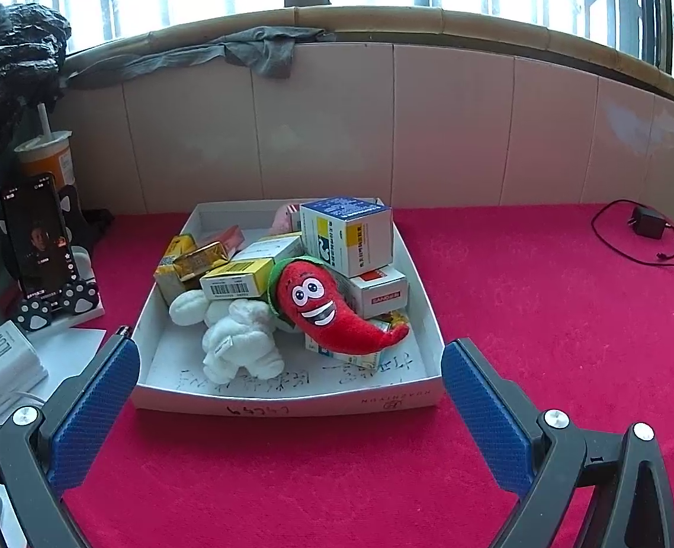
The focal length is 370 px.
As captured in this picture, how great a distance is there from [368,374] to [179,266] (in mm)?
196

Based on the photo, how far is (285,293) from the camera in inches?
10.88

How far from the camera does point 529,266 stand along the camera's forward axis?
432 millimetres

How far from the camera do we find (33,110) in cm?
35.6

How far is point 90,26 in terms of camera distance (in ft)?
1.661

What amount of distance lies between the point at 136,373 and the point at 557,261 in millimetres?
502

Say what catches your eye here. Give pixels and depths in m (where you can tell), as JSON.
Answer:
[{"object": "straw", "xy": [45, 121], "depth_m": 0.361}, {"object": "white plush", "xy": [238, 341], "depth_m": 0.264}, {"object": "red chili plush", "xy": [330, 314], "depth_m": 0.258}, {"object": "shallow white cardboard tray", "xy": [404, 264]}, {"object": "phone", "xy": [35, 234], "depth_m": 0.298}, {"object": "tiled wall", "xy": [443, 128], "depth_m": 0.500}]

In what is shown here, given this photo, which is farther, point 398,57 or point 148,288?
point 398,57

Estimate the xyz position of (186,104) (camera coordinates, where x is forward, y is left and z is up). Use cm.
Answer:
(44.4, 20.9, 23.9)

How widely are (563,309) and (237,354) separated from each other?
350 millimetres

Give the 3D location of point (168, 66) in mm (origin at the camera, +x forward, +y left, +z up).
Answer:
(400, 224, 283)

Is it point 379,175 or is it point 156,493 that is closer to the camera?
point 156,493

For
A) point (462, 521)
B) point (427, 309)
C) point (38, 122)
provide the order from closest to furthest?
point (462, 521)
point (427, 309)
point (38, 122)

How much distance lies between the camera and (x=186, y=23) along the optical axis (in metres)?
0.399

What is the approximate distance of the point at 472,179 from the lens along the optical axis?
549 millimetres

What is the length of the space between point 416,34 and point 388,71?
0.290 feet

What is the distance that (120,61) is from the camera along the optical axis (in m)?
0.390

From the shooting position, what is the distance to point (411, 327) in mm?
349
